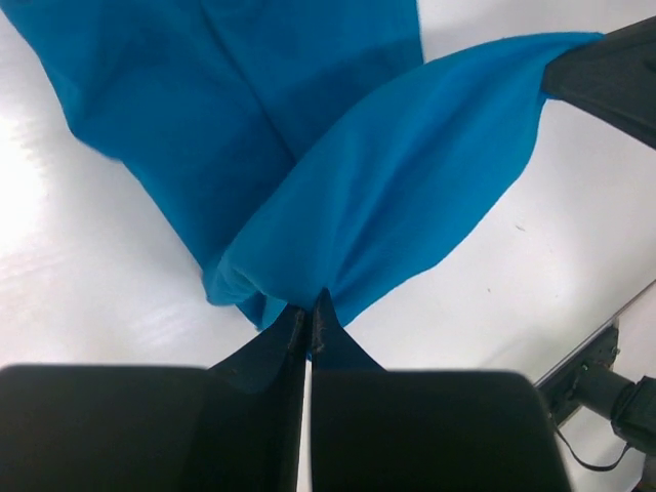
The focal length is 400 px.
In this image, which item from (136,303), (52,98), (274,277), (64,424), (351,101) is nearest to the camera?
(64,424)

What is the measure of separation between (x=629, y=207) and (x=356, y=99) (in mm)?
471

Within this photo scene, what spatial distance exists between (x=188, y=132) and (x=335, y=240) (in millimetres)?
128

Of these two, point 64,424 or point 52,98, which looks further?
point 52,98

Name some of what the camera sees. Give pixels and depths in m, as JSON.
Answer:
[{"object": "bright blue t-shirt", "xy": [390, 174], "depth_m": 0.148}]

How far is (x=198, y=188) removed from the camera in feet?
0.759

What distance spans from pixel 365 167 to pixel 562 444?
2.282 ft

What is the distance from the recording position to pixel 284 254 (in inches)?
5.68

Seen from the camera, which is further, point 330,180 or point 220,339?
point 220,339

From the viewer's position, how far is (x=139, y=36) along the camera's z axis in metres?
0.198

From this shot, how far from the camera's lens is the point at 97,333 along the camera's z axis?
0.231 metres

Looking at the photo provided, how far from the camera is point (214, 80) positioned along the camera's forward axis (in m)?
0.222

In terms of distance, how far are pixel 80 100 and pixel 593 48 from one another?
223 millimetres

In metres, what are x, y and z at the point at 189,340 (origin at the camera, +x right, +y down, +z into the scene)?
(-0.091, 0.059, 0.262)

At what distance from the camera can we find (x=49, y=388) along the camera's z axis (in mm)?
33

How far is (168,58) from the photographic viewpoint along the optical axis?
0.208 metres

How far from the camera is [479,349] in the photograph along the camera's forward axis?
0.443m

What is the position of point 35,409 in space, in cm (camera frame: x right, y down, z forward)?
(-2.3, 1.3, 3.2)
